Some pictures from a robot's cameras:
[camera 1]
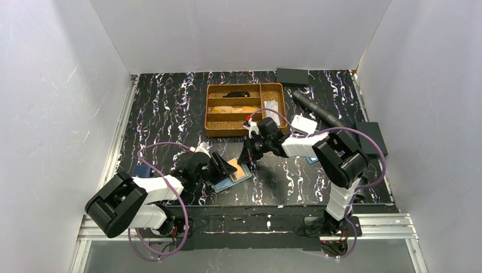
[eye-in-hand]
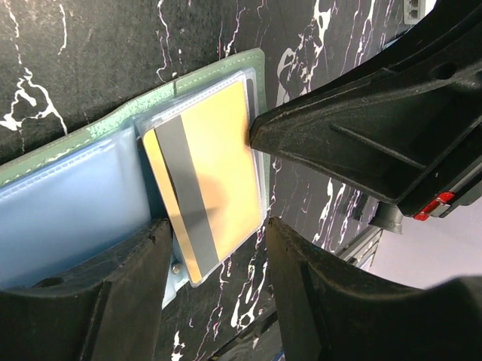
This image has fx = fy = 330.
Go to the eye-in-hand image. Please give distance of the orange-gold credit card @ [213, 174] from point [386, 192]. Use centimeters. My estimate is 8.9 centimetres.
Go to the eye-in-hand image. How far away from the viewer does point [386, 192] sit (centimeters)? Roughly 16.9 centimetres from the viewpoint.
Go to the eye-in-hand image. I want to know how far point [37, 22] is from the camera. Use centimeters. Looks like 8.5 centimetres.
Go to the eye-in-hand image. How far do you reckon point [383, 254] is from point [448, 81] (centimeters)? My estimate is 68.1 centimetres.
